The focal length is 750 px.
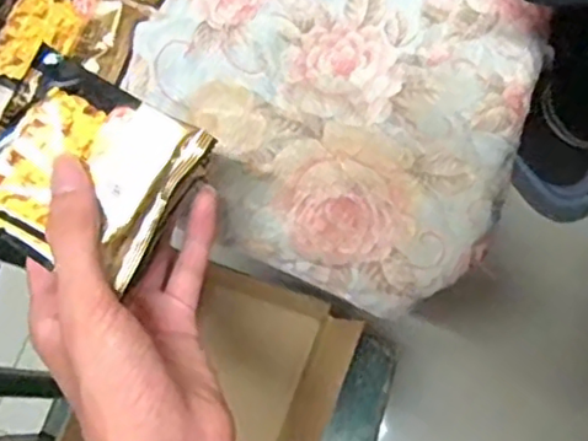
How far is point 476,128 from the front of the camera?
1.437ft

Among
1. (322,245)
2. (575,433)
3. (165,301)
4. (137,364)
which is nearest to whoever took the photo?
(137,364)

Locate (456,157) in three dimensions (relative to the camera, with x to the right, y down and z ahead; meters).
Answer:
(0.095, -0.037, 0.433)

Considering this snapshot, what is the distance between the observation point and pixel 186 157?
32.1 centimetres

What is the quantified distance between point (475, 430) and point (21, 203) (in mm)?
684

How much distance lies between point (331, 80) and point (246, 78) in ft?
0.168

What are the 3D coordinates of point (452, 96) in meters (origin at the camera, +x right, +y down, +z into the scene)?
(0.094, -0.074, 0.440)

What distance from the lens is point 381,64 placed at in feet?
1.467

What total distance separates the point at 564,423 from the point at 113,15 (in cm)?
70.1

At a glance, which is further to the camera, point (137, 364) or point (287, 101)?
point (287, 101)

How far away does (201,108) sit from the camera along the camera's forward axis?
17.31 inches

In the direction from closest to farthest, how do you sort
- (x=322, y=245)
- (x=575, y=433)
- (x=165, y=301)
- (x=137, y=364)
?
(x=137, y=364) < (x=165, y=301) < (x=322, y=245) < (x=575, y=433)

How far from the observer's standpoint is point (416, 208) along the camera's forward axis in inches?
16.83

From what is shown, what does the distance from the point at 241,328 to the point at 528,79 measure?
31.2cm

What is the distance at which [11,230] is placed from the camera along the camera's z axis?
323 mm

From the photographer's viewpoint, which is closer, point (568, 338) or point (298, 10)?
point (298, 10)

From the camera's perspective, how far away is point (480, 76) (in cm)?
44.1

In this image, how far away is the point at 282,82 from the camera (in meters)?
0.444

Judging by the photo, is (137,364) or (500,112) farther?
(500,112)

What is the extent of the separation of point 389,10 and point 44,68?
8.83 inches

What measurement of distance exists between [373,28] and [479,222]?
134 millimetres

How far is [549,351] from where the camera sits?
2.898ft

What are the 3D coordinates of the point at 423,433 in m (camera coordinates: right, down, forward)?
(0.147, 0.241, 0.861)
